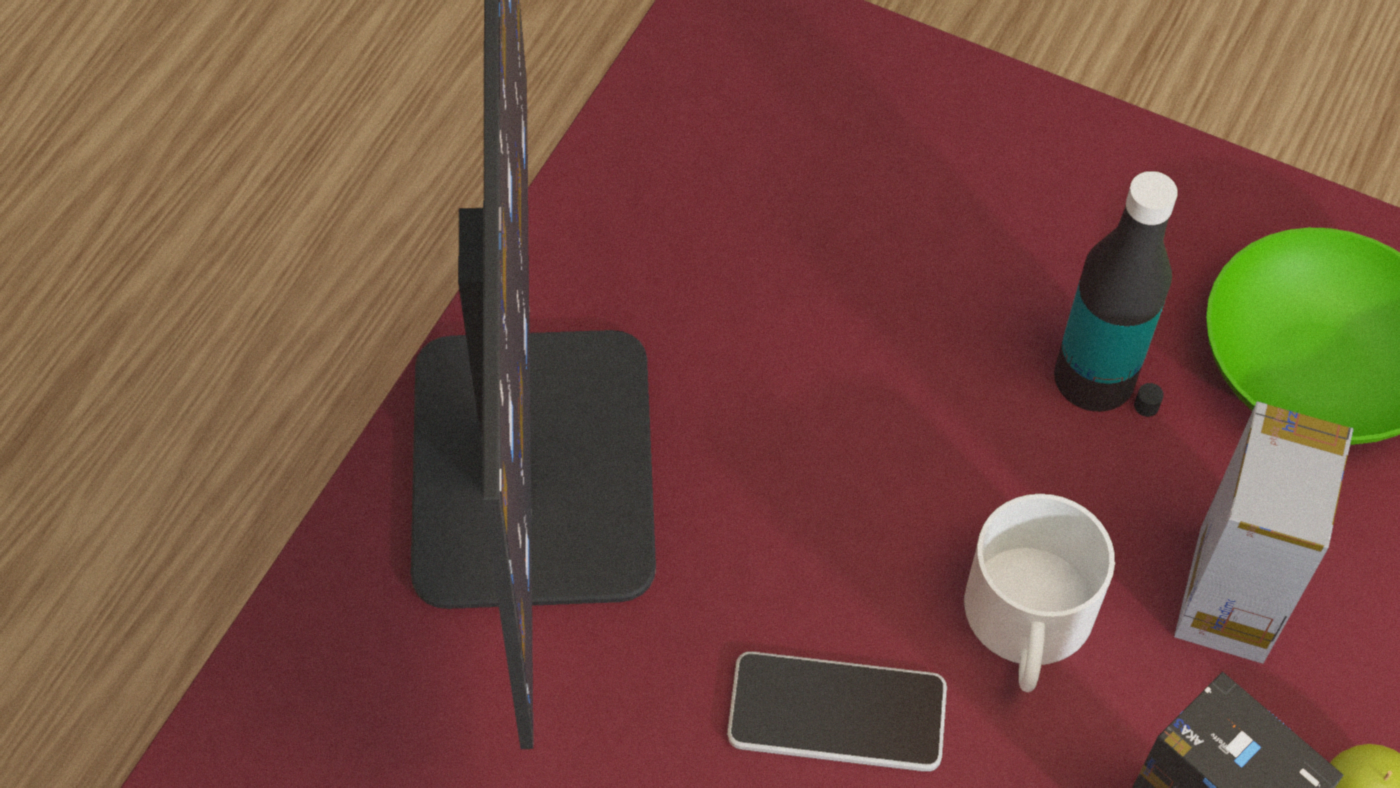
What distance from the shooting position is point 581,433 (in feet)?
5.19

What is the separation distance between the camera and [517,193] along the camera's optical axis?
4.532 feet

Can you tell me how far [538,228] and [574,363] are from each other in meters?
0.13

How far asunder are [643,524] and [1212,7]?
1.51 m

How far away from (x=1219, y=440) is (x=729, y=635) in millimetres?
390

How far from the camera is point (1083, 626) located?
1.47m

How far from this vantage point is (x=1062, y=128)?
174.2cm

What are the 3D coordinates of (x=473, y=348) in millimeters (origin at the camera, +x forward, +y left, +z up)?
(1387, 143, 29)

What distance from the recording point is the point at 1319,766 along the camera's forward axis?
1.29 m

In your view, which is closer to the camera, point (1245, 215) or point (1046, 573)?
point (1046, 573)

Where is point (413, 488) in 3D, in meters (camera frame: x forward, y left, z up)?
(1.558, 0.203, -0.067)

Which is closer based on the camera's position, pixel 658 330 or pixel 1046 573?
pixel 1046 573

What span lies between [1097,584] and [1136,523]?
8.0 centimetres

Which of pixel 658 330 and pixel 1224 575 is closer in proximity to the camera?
pixel 1224 575

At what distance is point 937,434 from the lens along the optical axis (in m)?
1.60

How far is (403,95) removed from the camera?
2670 mm

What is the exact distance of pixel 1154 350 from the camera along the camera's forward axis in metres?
1.64
